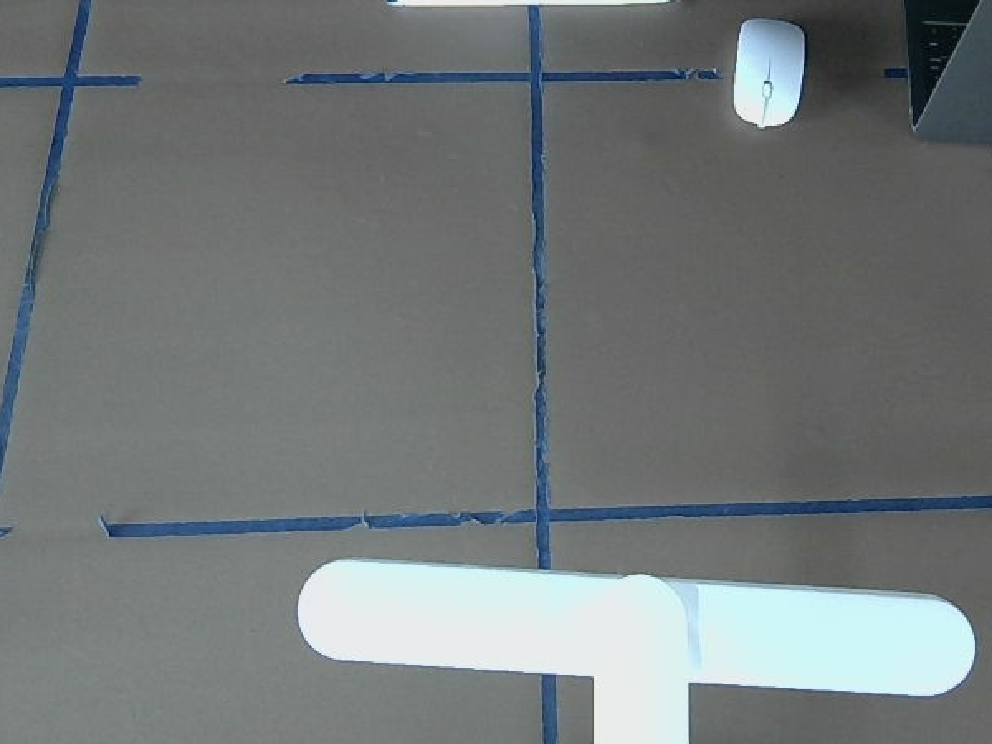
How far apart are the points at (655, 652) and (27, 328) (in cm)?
64.9
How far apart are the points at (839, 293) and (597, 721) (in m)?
0.559
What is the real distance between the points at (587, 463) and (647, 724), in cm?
42.1
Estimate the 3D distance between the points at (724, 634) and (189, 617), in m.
0.477
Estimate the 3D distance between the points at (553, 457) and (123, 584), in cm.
31.6
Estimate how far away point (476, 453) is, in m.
0.852
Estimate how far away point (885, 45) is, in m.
1.024
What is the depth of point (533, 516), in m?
0.835
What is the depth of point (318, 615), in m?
0.461
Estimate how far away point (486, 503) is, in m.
0.839
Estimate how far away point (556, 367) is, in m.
0.883
